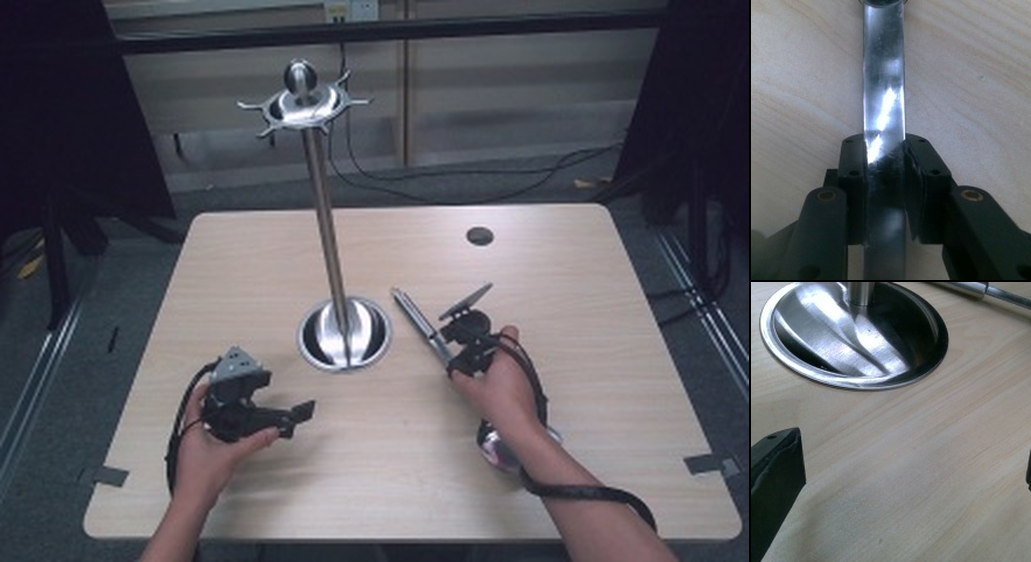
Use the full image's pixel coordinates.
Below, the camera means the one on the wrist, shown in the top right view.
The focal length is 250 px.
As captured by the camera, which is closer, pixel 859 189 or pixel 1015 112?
pixel 859 189

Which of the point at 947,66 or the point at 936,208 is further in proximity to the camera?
the point at 947,66

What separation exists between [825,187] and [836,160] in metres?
0.04

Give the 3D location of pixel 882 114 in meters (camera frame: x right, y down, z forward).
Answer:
(-0.003, -0.008, 0.086)

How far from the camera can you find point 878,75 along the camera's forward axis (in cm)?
8.6

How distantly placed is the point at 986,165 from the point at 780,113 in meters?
0.10

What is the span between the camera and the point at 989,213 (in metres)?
0.06

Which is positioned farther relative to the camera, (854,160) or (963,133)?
(963,133)

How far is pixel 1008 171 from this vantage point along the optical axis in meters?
0.12

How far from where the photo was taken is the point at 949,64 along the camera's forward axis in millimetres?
120

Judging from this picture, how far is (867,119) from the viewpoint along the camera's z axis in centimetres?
8.5

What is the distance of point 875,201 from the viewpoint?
8.4 cm

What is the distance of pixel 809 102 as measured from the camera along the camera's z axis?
112 millimetres

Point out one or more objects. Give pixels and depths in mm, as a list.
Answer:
- metal utensil (882, 75): 86 mm

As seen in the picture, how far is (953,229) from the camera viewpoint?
0.07 meters

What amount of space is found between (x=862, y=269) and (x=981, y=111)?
0.08 metres

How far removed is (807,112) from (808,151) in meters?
0.02

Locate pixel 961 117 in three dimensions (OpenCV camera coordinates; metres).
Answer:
(0.031, -0.010, 0.118)
